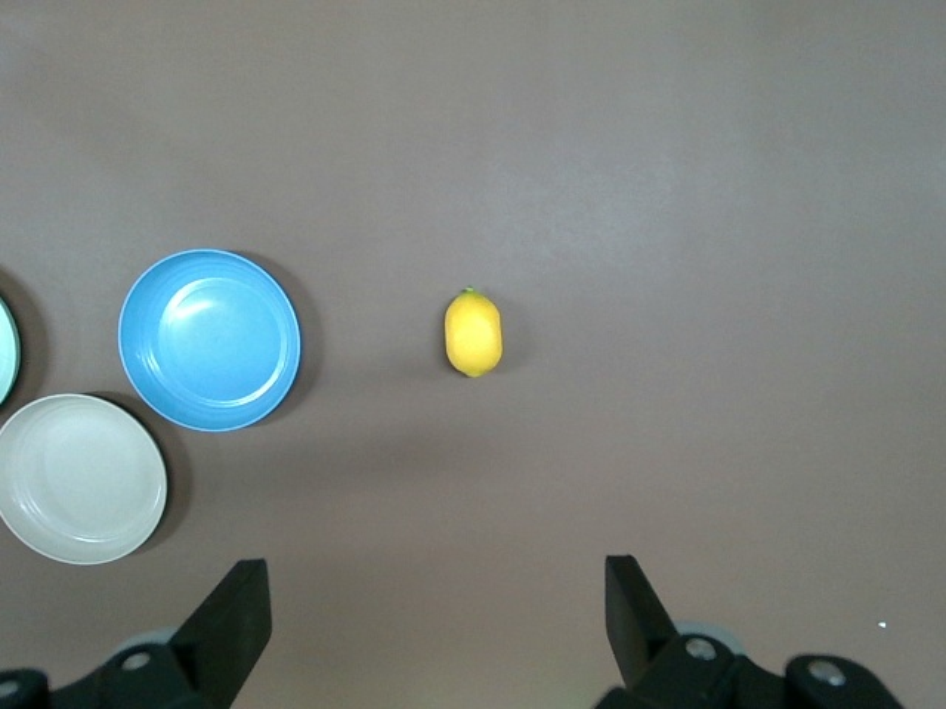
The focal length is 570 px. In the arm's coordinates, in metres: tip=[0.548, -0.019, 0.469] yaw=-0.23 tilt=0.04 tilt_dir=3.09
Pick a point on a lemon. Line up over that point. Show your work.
Lemon: pixel (470, 321)
Going straight down, the gripper lands at: (477, 364)
Gap right in the picture: about -0.005 m
Gap up in the picture: about 0.045 m
Picture right, in the arm's axes = (cos(yaw), sin(yaw)) = (cos(-0.23), sin(-0.23)) = (0.974, -0.228)
Picture up, in the arm's axes = (-sin(yaw), cos(yaw)) = (0.228, 0.974)
Move = gap right * picture right + gap up * picture up = -0.005 * (0.974, -0.228) + 0.045 * (0.228, 0.974) = (0.005, 0.045) m
Target = tip + move = (0.548, -0.019) + (0.005, 0.045) = (0.553, 0.026) m
Length of the move = sqrt(0.005^2 + 0.045^2) = 0.045 m
Lined up already (within 0.02 m)? 0.045 >= 0.02, so no
